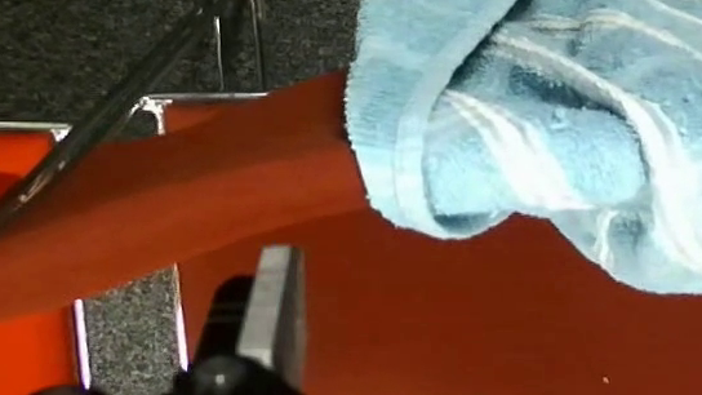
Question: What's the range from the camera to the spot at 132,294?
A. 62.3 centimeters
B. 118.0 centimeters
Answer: B. 118.0 centimeters

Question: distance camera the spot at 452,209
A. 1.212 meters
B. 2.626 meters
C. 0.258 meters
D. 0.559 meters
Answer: C. 0.258 meters

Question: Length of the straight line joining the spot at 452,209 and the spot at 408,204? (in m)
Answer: 0.014 meters

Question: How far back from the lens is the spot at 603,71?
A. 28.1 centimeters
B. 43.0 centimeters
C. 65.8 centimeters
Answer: A. 28.1 centimeters

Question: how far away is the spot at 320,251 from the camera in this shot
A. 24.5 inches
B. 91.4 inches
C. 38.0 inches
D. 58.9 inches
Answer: A. 24.5 inches

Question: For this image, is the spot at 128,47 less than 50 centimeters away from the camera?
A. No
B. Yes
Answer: A. No

